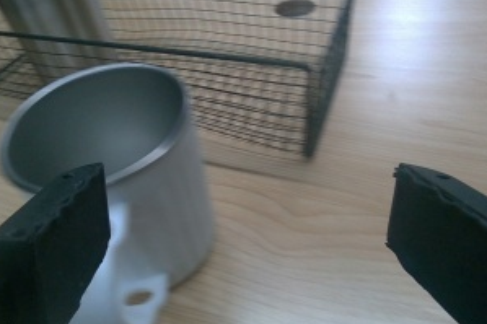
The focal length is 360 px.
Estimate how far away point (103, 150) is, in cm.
20.7
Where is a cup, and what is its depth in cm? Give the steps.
Position in the image: (109, 116)
Edge pixels: (71, 76), (165, 301)
Apparent size = sqrt((165 - 71)**2 + (301 - 76)**2) = 244 px
True size ~ 13.2 cm
Depth = focal length * true size / apparent size = 360 * 13.2 / 244 = 19.5 cm
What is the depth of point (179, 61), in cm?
37.5
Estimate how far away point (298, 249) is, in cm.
21.1
